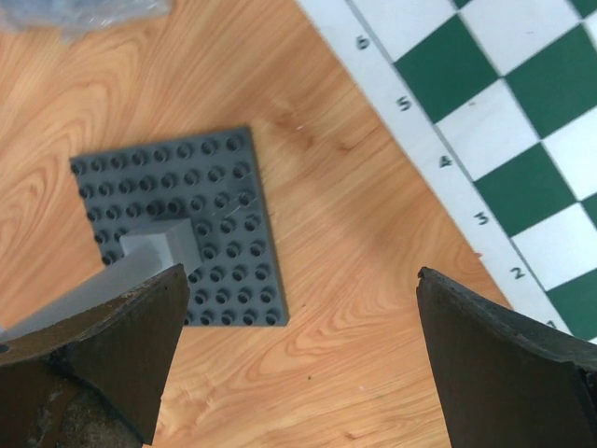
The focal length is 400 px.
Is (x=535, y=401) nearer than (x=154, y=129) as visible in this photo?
Yes

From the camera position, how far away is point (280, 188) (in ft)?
0.790

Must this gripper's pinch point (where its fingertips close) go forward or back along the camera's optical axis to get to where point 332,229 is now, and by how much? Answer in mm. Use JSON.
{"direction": "forward", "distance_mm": 91}

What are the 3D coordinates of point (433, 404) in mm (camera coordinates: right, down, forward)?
(89, 119, 262)

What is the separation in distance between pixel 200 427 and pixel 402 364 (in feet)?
0.599

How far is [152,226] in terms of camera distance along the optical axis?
0.250 meters

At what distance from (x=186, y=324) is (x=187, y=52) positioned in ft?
0.575

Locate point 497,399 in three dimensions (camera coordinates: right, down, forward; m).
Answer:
(0.044, 0.039, 0.087)

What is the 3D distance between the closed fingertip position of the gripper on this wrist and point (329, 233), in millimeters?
95

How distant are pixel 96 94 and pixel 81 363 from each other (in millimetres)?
223

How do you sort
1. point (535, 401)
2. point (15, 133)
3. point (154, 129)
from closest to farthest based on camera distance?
point (535, 401) → point (154, 129) → point (15, 133)

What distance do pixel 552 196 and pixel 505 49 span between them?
0.076 m

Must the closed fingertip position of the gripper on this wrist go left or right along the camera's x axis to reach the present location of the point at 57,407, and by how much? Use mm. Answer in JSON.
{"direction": "left", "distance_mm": 44}

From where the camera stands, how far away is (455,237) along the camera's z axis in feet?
0.729

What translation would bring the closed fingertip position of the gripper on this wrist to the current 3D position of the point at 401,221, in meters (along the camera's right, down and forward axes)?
(0.057, -0.020, 0.078)

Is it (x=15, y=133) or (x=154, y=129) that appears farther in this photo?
(x=15, y=133)

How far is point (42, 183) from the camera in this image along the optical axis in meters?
0.289

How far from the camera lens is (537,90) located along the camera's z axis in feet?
0.615

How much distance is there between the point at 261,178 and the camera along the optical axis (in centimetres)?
24.2

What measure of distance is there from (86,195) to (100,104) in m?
0.060

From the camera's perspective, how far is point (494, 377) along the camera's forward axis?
3.51 inches

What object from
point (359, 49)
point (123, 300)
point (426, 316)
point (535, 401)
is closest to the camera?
point (535, 401)

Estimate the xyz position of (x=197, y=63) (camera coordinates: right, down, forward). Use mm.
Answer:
(-57, -91, 230)

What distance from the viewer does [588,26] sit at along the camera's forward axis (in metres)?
0.174

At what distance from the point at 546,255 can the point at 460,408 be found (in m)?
0.140

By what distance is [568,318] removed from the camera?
21.8 cm

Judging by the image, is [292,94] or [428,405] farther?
[428,405]
